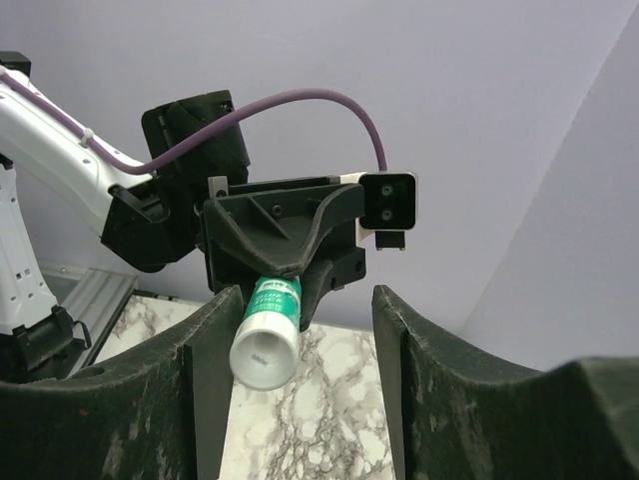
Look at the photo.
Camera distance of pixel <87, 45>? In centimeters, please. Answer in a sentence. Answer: Pixel <87, 45> sits 60 centimeters from the camera.
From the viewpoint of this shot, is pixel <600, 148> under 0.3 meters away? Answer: No.
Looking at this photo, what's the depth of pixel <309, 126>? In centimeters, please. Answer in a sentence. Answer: The camera sees pixel <309, 126> at a depth of 68 centimeters.
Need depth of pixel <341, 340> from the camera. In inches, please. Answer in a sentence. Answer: From the lens, pixel <341, 340> is about 32 inches away.
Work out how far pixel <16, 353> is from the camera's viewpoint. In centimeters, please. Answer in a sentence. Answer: From the viewpoint of this photo, pixel <16, 353> is 47 centimeters away.
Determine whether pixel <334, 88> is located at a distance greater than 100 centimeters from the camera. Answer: No.
